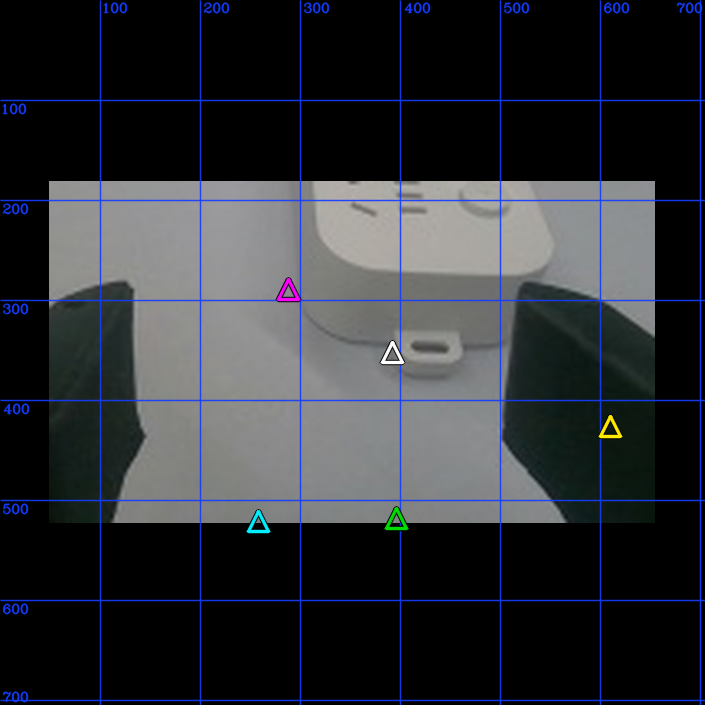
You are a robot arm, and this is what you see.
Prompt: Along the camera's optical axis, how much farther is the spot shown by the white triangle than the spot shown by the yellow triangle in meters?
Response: 0.121

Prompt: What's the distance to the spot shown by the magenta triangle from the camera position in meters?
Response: 0.221

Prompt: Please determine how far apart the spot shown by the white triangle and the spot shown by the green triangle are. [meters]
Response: 0.047

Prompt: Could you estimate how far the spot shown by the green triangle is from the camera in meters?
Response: 0.182

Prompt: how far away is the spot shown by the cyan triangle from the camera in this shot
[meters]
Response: 0.174

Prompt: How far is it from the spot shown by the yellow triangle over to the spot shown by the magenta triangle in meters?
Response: 0.147

